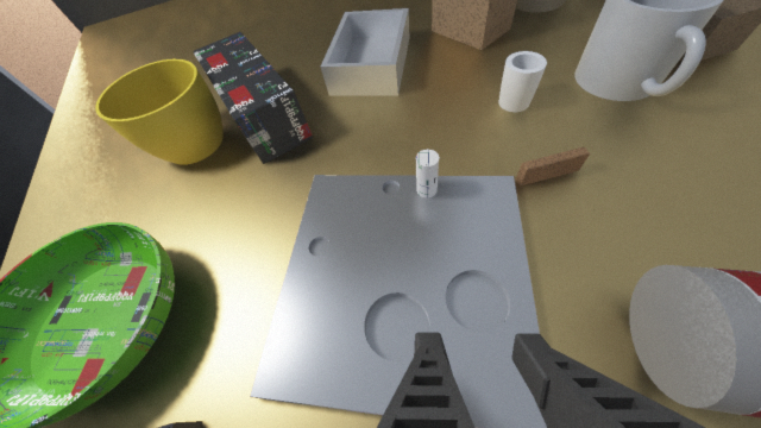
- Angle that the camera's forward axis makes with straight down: 34 degrees
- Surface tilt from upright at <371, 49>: 90 degrees
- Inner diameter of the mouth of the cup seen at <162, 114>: 9 centimeters
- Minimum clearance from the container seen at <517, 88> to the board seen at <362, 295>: 9 centimeters
